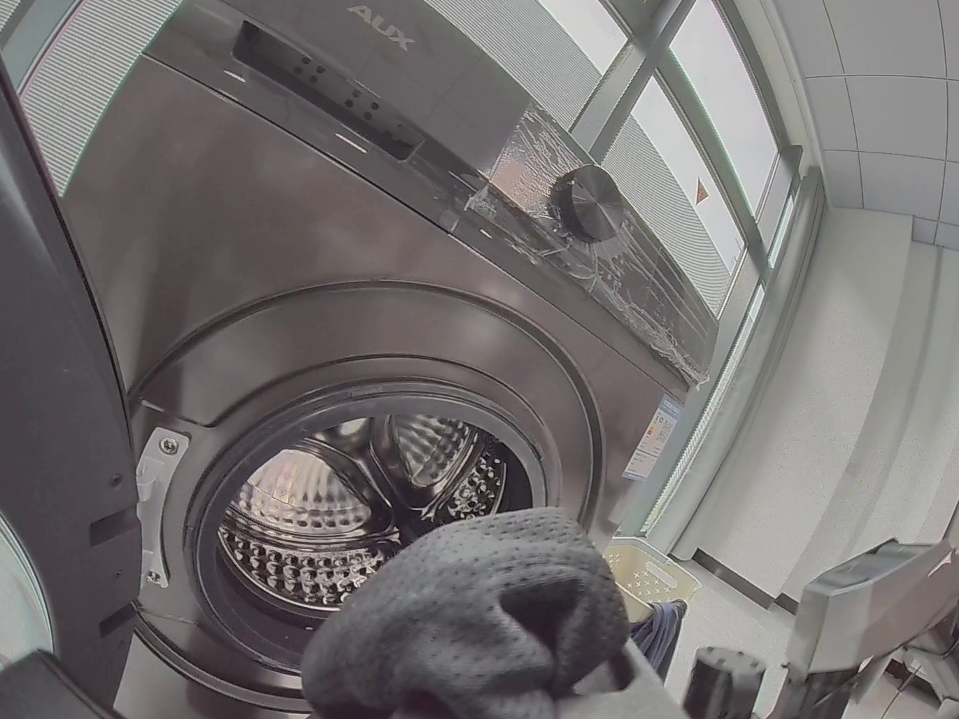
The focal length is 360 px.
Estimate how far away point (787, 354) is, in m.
2.130
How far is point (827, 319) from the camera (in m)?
2.020
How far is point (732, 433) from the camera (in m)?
1.993
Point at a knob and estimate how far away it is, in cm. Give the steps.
Position in the image: (585, 201)
Endpoints: (573, 169), (605, 242)
Span in pixels = sqrt((605 - 573)^2 + (242 - 169)^2) = 80 px
True span: about 5.9 cm
Depth = focal length * true span / span in pixels = 360 * 5.9 / 80 = 26.6 cm
